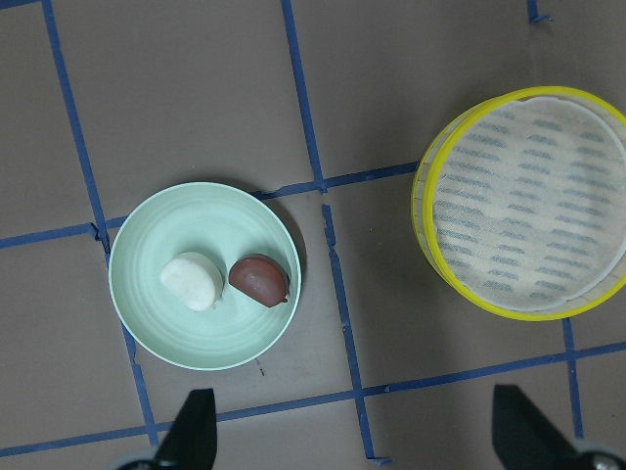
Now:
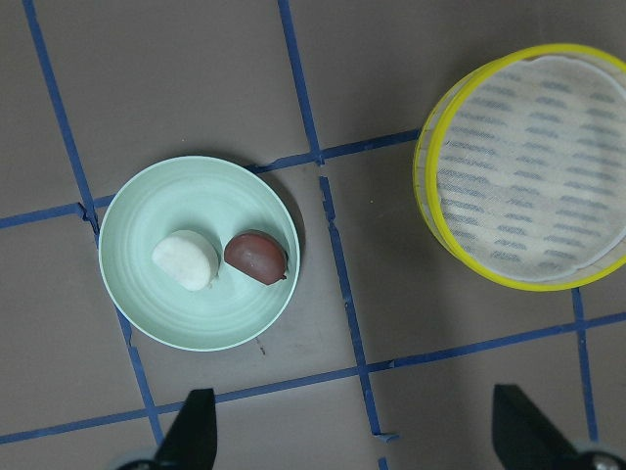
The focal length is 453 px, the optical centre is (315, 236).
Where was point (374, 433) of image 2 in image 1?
[367, 457]
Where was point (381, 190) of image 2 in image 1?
[381, 219]
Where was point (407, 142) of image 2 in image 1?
[406, 174]
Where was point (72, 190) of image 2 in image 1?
[86, 211]
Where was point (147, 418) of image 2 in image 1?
[146, 435]
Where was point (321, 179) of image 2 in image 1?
[323, 207]
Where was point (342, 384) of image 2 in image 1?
[338, 407]
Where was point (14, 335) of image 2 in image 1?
[22, 349]
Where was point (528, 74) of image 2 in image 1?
[521, 115]
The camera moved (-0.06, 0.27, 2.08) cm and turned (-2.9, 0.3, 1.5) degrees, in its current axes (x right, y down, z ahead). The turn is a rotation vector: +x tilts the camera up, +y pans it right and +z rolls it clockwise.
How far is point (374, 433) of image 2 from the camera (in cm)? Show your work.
Match in image 1: (367, 457)
Lens distortion: small
Corrected for the turn = (367, 457) rotated by (2.9, -0.3, -1.5) degrees = (369, 428)
Disparity in x = 369 - 374 = -5 px, too small to triangulate
Depth ~ 51.7 cm
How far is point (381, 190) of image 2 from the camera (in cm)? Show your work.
Match in image 1: (381, 219)
Lens distortion: small
Corrected for the turn = (381, 219) rotated by (2.9, -0.3, -1.5) degrees = (378, 194)
Disparity in y = 194 - 190 = 4 px, too small to triangulate
Depth ~ 47.0 cm
